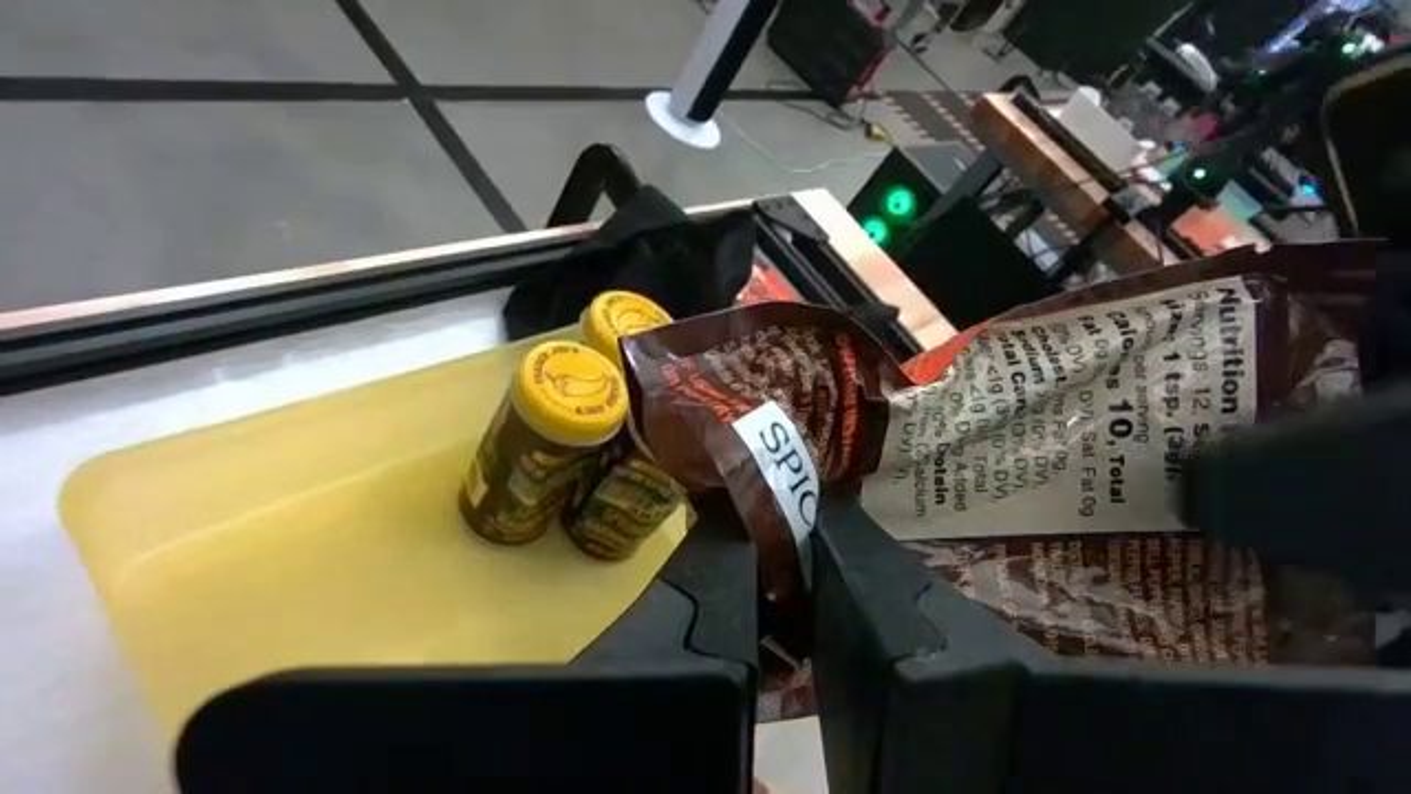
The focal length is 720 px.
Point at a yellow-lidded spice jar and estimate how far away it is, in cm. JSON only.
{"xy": [561, 411], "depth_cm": 28.9}
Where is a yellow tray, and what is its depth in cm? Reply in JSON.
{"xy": [281, 552], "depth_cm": 31.2}
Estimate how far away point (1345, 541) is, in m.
0.091
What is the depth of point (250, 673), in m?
0.281
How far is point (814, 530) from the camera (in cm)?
9.1
